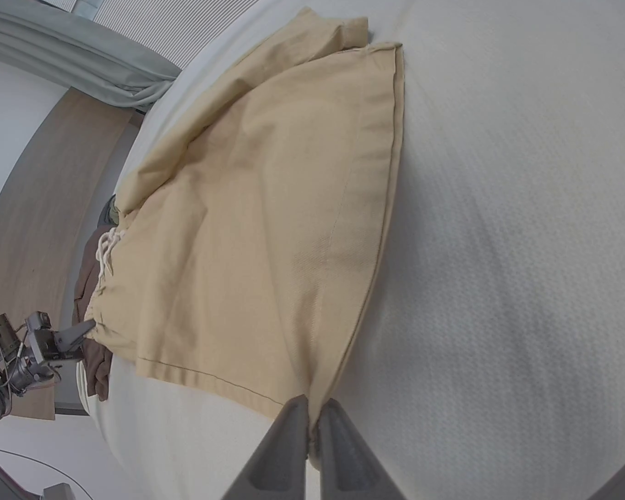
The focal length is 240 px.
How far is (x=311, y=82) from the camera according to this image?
0.153 meters

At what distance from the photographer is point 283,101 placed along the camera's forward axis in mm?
159

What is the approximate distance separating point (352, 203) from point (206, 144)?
0.569 ft

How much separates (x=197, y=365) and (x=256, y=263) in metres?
0.087

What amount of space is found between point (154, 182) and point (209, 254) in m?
0.154

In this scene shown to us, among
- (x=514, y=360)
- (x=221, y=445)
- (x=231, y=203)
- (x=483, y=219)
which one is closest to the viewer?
(x=514, y=360)

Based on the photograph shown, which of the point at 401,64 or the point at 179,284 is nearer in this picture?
the point at 401,64

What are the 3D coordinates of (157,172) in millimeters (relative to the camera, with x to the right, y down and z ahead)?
(-175, -92, 237)

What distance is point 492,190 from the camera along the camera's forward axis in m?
0.082

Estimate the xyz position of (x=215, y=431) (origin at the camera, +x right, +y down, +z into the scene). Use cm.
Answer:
(-6.6, 12.1, 12.6)

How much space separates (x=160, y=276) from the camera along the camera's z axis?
0.179 metres

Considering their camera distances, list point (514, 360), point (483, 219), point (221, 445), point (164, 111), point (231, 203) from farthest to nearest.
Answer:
1. point (164, 111)
2. point (231, 203)
3. point (221, 445)
4. point (483, 219)
5. point (514, 360)

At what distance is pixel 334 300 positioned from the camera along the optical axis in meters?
0.096

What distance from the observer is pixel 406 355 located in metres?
0.083

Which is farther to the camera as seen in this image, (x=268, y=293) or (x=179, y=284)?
(x=179, y=284)

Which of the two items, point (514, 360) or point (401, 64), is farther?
point (401, 64)

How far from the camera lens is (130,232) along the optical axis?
0.258 meters

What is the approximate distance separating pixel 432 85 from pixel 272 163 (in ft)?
0.343

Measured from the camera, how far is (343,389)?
9.1cm

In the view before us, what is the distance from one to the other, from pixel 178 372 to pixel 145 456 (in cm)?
17.3

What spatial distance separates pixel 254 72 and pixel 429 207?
0.182 metres

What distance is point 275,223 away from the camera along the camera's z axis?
0.123 m

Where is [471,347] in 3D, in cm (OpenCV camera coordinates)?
(5.7, 3.3, 7.0)
